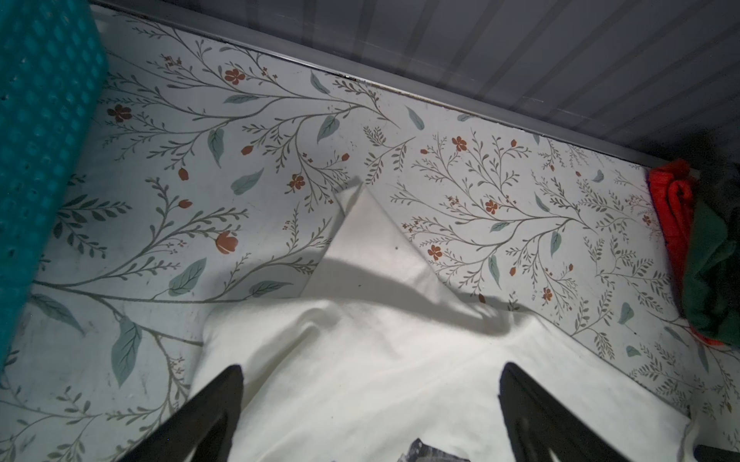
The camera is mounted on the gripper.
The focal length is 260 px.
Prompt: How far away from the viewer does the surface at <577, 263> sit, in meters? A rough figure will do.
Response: 0.30

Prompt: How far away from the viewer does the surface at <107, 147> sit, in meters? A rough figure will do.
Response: 0.20

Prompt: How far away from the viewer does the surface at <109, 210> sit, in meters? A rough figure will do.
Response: 0.19

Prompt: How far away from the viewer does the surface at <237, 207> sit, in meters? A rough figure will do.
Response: 0.21

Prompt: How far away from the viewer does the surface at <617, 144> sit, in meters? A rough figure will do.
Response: 0.41

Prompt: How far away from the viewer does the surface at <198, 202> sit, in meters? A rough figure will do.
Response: 0.21

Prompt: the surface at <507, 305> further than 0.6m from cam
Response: no

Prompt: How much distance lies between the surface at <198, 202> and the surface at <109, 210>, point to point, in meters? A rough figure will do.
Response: 0.06

